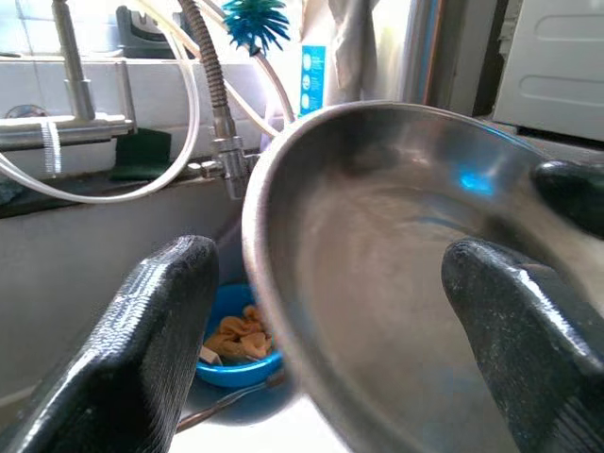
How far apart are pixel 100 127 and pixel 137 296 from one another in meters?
0.40

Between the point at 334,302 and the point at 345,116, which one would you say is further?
the point at 345,116

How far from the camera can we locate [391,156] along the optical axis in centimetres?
19.4

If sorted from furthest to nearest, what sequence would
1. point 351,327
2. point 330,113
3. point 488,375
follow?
point 330,113 → point 351,327 → point 488,375

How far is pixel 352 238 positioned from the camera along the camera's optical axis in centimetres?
16.1

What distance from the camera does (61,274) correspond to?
0.42 m

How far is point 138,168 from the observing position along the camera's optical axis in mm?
452

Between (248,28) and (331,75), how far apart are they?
0.15 m

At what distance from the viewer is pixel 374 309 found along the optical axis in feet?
0.46

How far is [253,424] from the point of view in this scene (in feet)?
1.39

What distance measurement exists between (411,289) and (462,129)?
3.92 inches

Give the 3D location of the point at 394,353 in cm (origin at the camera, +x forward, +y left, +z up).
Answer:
(12.7, -3.0, -4.4)

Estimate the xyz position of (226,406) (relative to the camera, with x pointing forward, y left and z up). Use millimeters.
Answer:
(443, 94, -218)

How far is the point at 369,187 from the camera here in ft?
0.60

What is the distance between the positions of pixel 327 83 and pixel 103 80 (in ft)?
0.84

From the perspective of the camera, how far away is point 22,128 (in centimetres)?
35.5

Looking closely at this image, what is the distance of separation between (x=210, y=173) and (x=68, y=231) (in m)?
0.20

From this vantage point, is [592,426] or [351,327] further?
[351,327]

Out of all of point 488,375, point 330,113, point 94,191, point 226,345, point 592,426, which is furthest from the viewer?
point 226,345

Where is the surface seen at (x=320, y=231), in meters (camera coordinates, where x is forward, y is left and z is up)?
(0.152, -0.006, -0.003)

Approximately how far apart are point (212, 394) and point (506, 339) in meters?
0.45

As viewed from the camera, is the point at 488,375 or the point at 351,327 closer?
the point at 488,375

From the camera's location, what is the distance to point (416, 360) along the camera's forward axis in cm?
12.8
